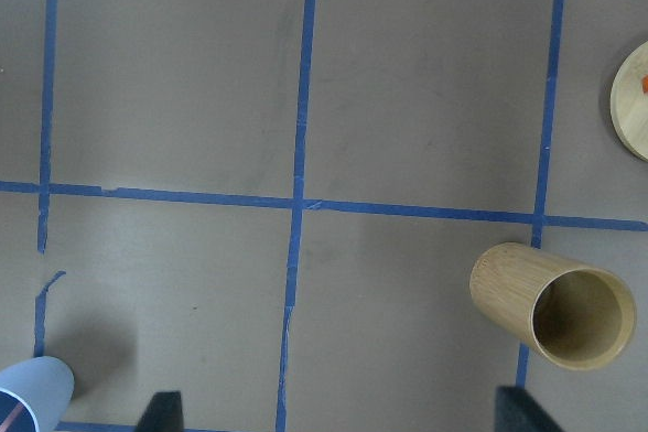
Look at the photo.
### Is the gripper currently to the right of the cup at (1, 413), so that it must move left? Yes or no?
yes

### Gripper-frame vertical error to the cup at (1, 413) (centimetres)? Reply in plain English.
In the tool frame, the vertical correction needed to align with the cup at (1, 413) is 16.2cm down.

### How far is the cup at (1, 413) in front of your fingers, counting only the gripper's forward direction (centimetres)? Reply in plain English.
The along-axis distance from the fingertips to the cup at (1, 413) works out to 29.9cm.

